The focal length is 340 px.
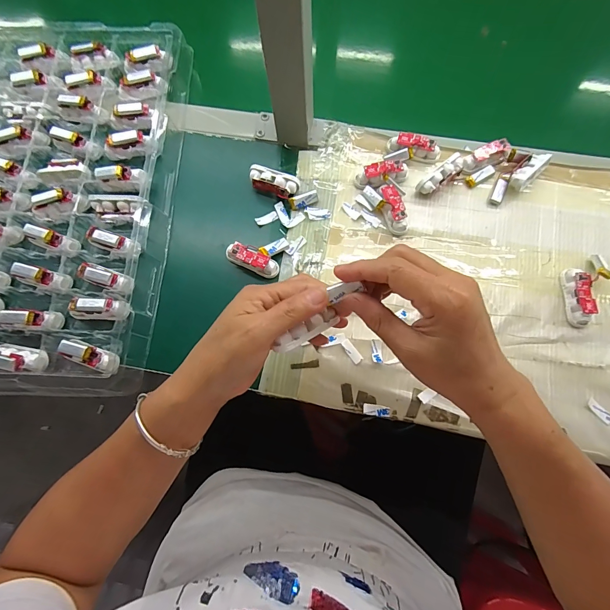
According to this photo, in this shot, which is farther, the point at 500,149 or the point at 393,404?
the point at 500,149

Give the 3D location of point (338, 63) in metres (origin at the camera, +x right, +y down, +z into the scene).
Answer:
(0.069, -0.504, 0.705)

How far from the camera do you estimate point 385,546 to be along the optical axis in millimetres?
357

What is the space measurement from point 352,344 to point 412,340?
130 millimetres

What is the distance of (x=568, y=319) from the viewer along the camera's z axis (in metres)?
0.356

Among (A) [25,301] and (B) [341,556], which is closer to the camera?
(B) [341,556]

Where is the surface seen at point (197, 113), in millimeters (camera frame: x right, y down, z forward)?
(-138, -245, 434)

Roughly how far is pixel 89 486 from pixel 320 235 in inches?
12.37

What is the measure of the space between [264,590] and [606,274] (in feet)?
1.413

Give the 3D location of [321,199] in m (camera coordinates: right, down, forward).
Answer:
(0.020, -0.125, 0.401)

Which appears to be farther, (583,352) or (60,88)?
(60,88)

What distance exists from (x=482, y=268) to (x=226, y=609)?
381 millimetres

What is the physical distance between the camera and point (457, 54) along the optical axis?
1.052m

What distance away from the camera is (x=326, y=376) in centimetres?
34.9

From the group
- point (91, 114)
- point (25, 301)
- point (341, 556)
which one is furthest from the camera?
point (91, 114)

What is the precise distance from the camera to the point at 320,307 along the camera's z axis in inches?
9.77

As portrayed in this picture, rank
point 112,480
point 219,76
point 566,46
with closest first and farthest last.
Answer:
1. point 112,480
2. point 219,76
3. point 566,46

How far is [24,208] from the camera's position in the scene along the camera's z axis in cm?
39.5

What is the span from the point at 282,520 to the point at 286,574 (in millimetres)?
88

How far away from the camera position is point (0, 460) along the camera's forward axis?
3.559 feet

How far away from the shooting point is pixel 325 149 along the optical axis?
418 mm

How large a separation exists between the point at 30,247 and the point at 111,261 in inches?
4.39

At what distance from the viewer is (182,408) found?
9.67 inches
